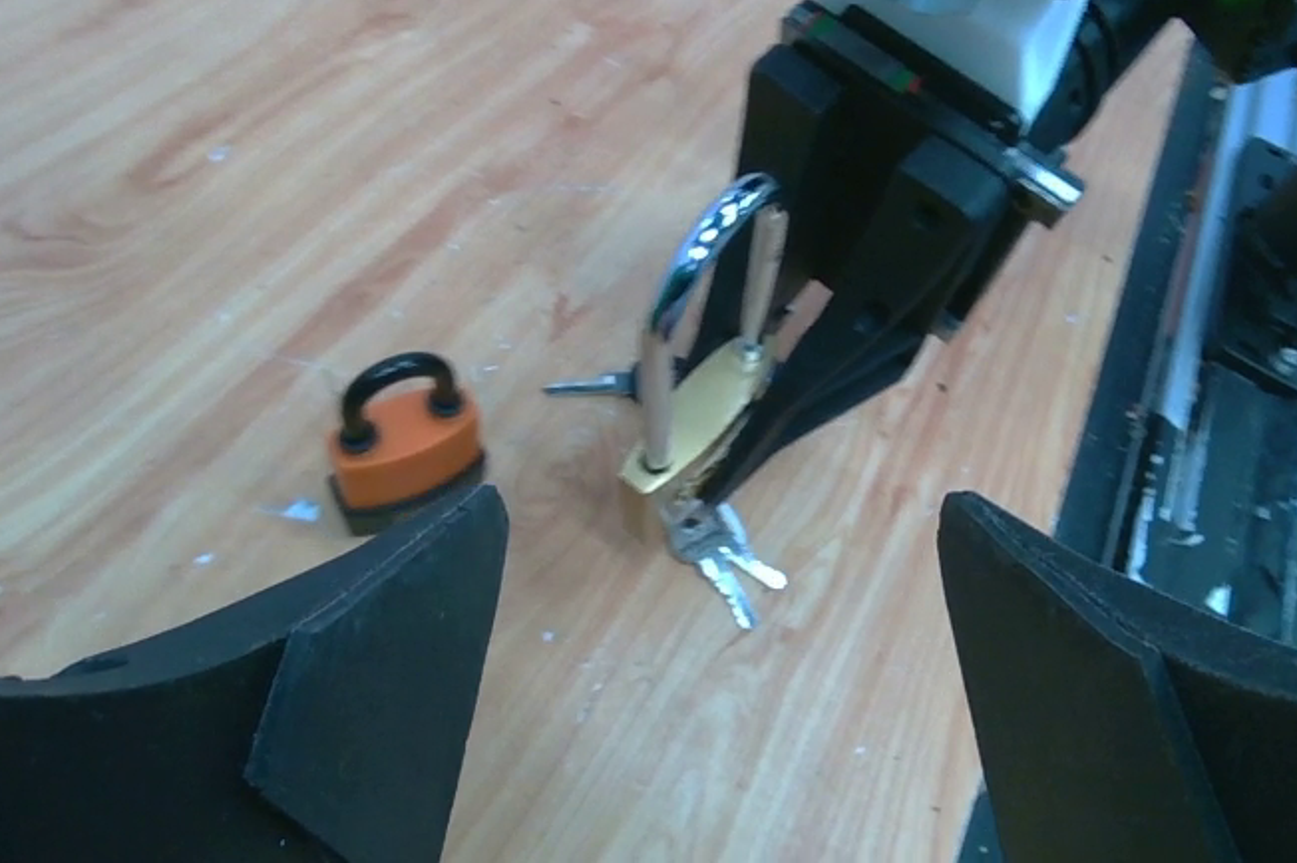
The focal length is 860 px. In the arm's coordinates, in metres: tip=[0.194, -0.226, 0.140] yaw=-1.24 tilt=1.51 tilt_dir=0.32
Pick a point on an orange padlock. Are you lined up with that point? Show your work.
Orange padlock: pixel (406, 454)
Where the gripper would land if it went straight down: (625, 714)
Error right in the image ≈ -0.072 m
Error up in the image ≈ 0.053 m
Image right, in the arm's axes = (cos(yaw), sin(yaw)) = (cos(-1.24), sin(-1.24)) = (0.325, -0.946)
Image up, in the arm's axes = (-sin(yaw), cos(yaw)) = (0.946, 0.325)
Move = error right × image right + error up × image up = -0.072 × (0.325, -0.946) + 0.053 × (0.946, 0.325) = (0.027, 0.085) m
New position = tip + move = (0.194, -0.226) + (0.027, 0.085) = (0.221, -0.141) m
Length of the move = √(0.027² + 0.085²) = 0.089 m
Lined up (within 0.02 m)? 0.089 ≥ 0.02, so no
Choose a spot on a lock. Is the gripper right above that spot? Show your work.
Lock: pixel (693, 406)
Where the gripper would land if it went straight down: (625, 714)
Error right in the image ≈ 0.003 m
Error up in the image ≈ 0.059 m
Image right, in the arm's axes = (cos(yaw), sin(yaw)) = (cos(-1.24), sin(-1.24)) = (0.325, -0.946)
Image up, in the arm's axes = (-sin(yaw), cos(yaw)) = (0.946, 0.325)
Move = error right × image right + error up × image up = 0.003 × (0.325, -0.946) + 0.059 × (0.946, 0.325) = (0.057, 0.016) m
New position = tip + move = (0.194, -0.226) + (0.057, 0.016) = (0.251, -0.210) m
Length of the move = √(0.057² + 0.016²) = 0.059 m
Lined up (within 0.02 m)? 0.059 ≥ 0.02, so no
